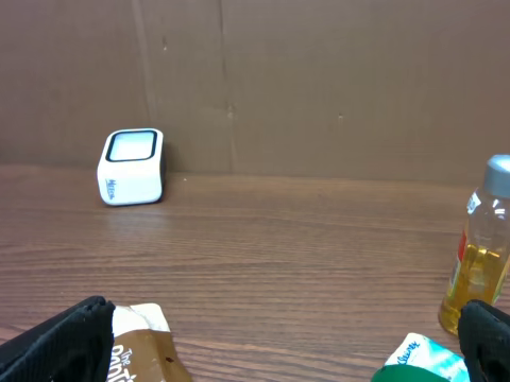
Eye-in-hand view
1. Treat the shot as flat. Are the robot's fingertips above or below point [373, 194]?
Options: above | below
below
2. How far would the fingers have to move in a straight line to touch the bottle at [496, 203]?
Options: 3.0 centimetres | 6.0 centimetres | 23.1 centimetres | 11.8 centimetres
23.1 centimetres
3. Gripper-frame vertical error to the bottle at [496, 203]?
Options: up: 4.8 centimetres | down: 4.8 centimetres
down: 4.8 centimetres
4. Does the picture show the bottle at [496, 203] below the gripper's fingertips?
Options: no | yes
no
